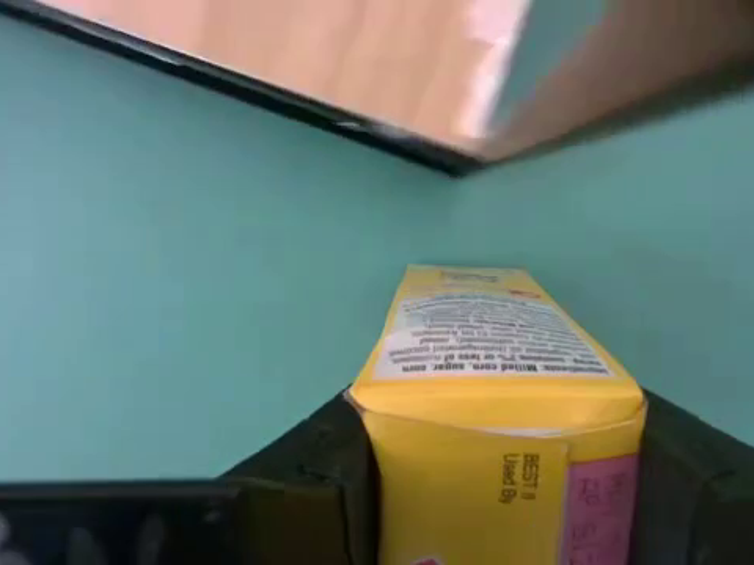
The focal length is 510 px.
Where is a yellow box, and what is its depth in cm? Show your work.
Position in the image: (500, 402)
Endpoints: (363, 415), (643, 415)
Span in pixels = 643 - 363 = 280 px
Real span ≈ 4.1 cm
Depth = focal length * real span / span in pixels = 510 * 4.1 / 280 = 7.5 cm
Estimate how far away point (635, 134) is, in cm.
18.1
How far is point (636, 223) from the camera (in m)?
0.188
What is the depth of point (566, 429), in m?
0.069
